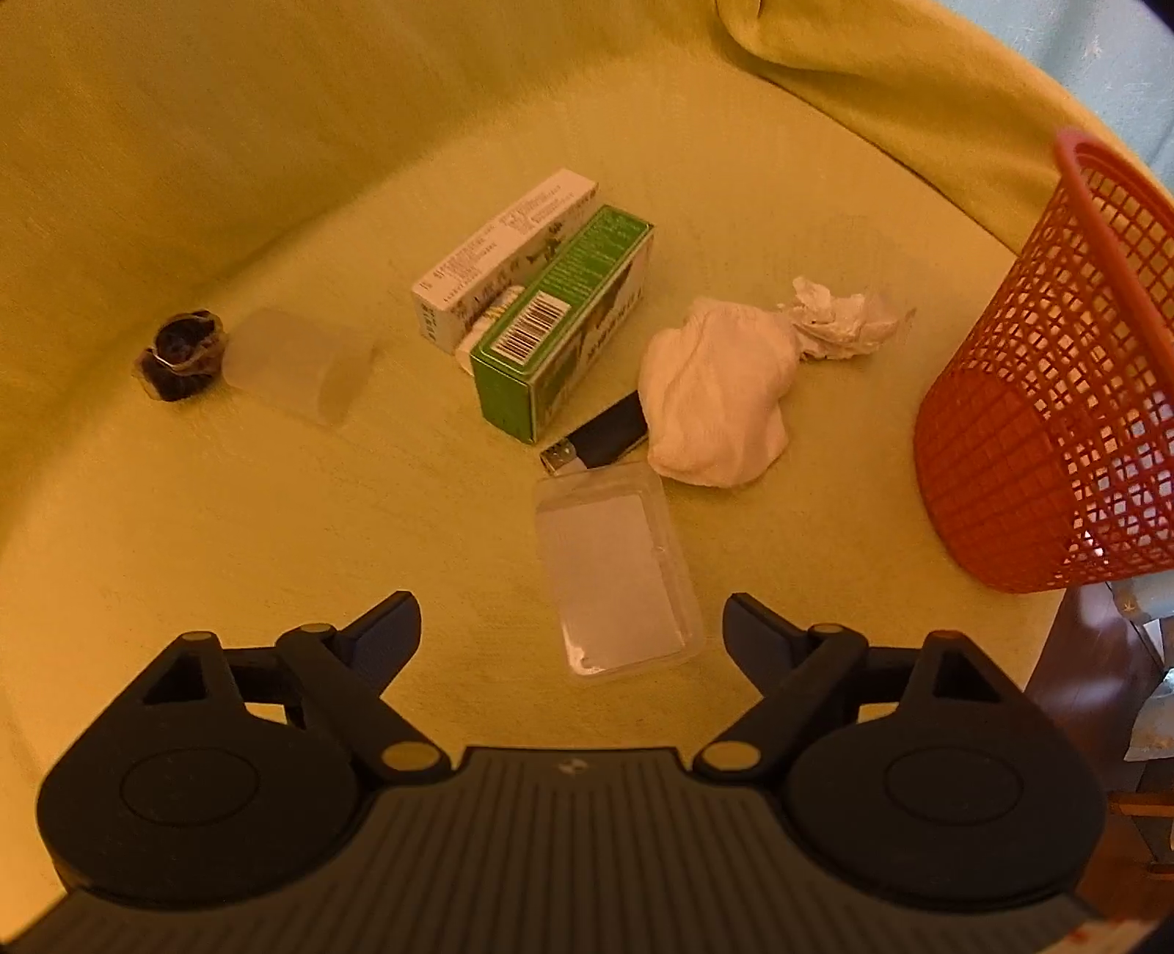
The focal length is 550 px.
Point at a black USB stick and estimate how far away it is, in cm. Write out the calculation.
Position in the image: (599, 442)
Opposite edges: (585, 423), (612, 464)
Size in pixels = √((612 − 585)² + (464 − 423)²) = 49 px
Real size ≈ 2.3 cm
Depth = focal length × real size / size in pixels = 550 × 2.3 / 49 = 25.8 cm
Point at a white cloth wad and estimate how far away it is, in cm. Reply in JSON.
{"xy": [716, 401], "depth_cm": 22.2}
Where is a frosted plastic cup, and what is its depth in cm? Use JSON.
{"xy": [301, 364], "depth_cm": 25.2}
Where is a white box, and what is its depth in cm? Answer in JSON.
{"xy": [503, 254], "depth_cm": 24.8}
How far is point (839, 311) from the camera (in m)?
0.250
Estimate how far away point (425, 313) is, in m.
0.254
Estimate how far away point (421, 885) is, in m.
0.041
